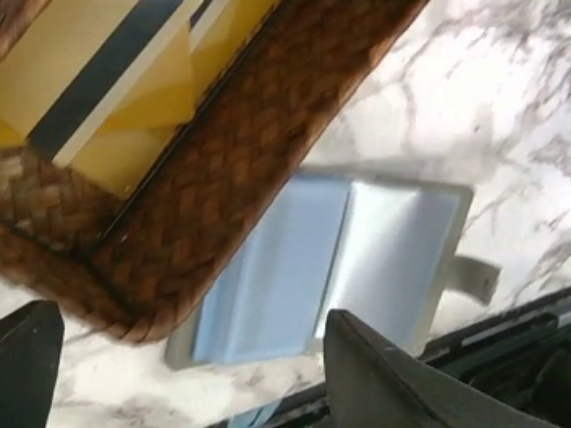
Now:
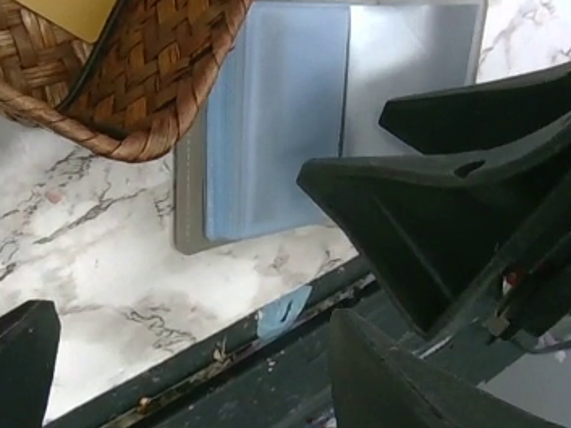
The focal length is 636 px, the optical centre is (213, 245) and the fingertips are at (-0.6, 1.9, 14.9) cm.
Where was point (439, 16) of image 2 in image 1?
[424, 203]
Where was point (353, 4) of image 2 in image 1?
[354, 181]
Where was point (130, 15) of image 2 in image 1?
[160, 185]
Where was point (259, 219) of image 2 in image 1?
[241, 350]
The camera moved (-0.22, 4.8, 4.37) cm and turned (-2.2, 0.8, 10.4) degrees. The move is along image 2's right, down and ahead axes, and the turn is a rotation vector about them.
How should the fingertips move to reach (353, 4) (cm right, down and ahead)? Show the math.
Same point in image 1: (354, 181)
Lens distortion: small
With the camera's turn undone = (354, 181) rotated by (2.2, -0.8, -10.4) degrees = (329, 133)
Disparity in y = 133 - 4 = 129 px
Pixels from centre = 133 - 245 = -112 px
Depth = (focal length · move down - pixels from centre · move ahead) / disparity = (636 · 4.8 - (-112) · 4.37) / 129 = (3052.8 - (-489.44)) / 129 = 3542.24 / 129 = 27.5 cm
Right of the camera = (x - centre x) · depth / focal length = (353 - 213) · 27.5 / 636 = 6.1 cm
Down from the camera = (y - centre y) · depth / focal length = (4 - 245) · 27.5 / 636 = -10.4 cm
From the fingertips = (right, down, depth) - fingertips = (6.1, -10.4, 27.5) - (-0.6, 1.9, 14.9) = (6.7, -12.3, 12.6) cm
Between the fingers? no
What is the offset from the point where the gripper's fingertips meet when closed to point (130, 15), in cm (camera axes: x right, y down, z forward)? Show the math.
Same point in image 1: (160, 185)
Lens distortion: small
With the camera's turn undone = (160, 185) rotated by (2.2, -0.8, -10.4) degrees = (139, 172)
Disparity in y = 172 - 15 = 157 px
Pixels from centre = 172 - 245 = -73 px
Depth = (focal length · move down - pixels from centre · move ahead) / disparity = (636 · 4.8 - (-73) · 4.37) / 157 = (3052.8 - (-319.01)) / 157 = 3371.81 / 157 = 21.5 cm
Right of the camera = (x - centre x) · depth / focal length = (130 - 213) · 21.5 / 636 = -2.8 cm
Down from the camera = (y - centre y) · depth / focal length = (15 - 245) · 21.5 / 636 = -7.8 cm
From the fingertips = (right, down, depth) - fingertips = (-2.8, -7.8, 21.5) - (-0.6, 1.9, 14.9) = (-2.2, -9.7, 6.6) cm
Between the fingers? no
